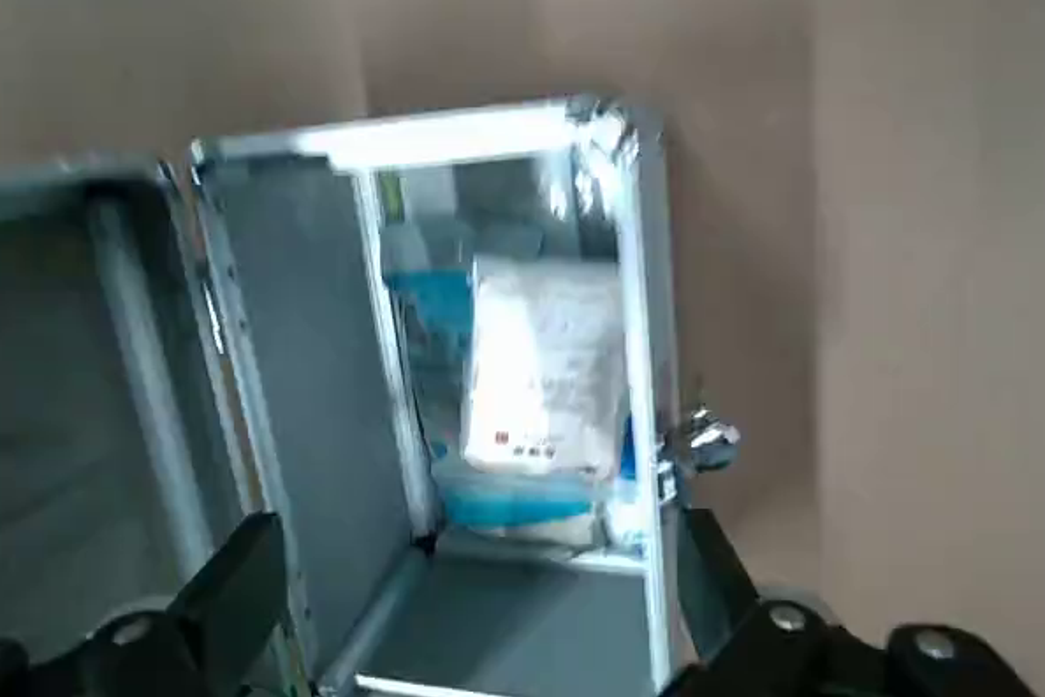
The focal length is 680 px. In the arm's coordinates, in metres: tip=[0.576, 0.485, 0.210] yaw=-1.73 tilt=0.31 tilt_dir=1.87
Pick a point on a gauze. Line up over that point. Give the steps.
Gauze: pixel (544, 365)
Spot straight below the gripper: (599, 328)
Gap right in the picture ≈ -0.023 m
Gap up in the picture ≈ -0.017 m
Picture right, in the arm's axes = (cos(yaw), sin(yaw)) = (cos(-1.73), sin(-1.73)) = (-0.159, -0.987)
Picture up, in the arm's axes = (-sin(yaw), cos(yaw)) = (0.987, -0.159)
Move = gap right × picture right + gap up × picture up = -0.023 × (-0.159, -0.987) + (-0.017) × (0.987, -0.159) = (-0.013, 0.025) m
Target = tip + move = (0.576, 0.485) + (-0.013, 0.025) = (0.563, 0.510) m
Distance to move = √((-0.013)² + 0.025²) = 0.028 m
Already lined up (within 0.02 m)? 0.028 ≥ 0.02, so no
